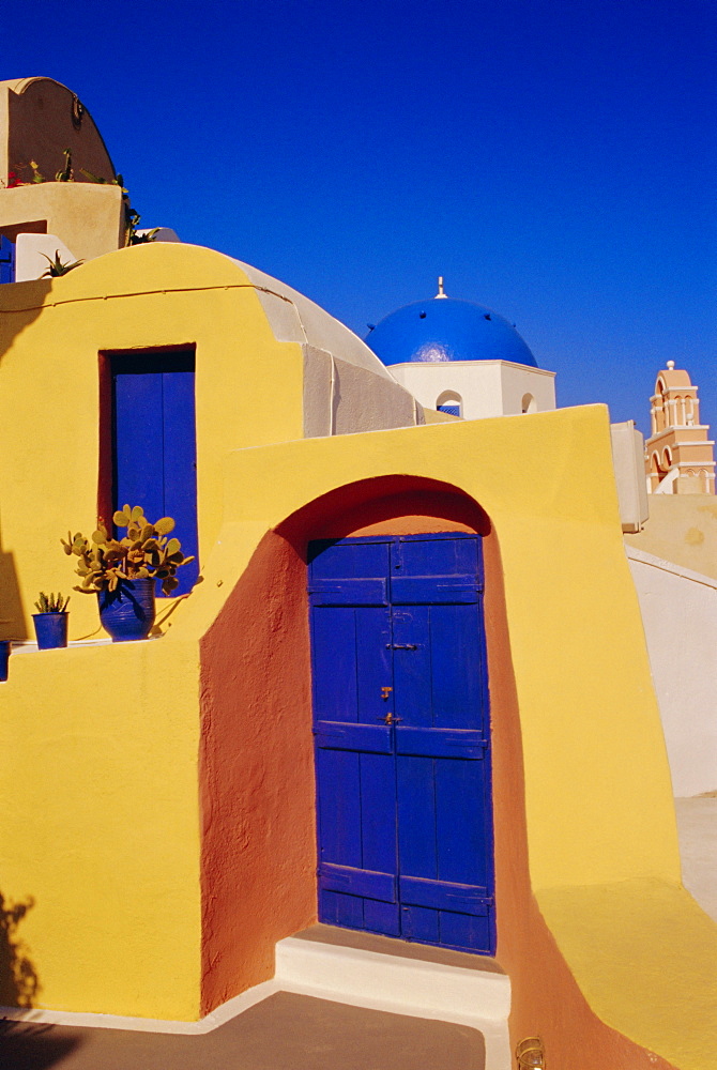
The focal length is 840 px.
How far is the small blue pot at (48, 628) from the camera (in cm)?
536.3
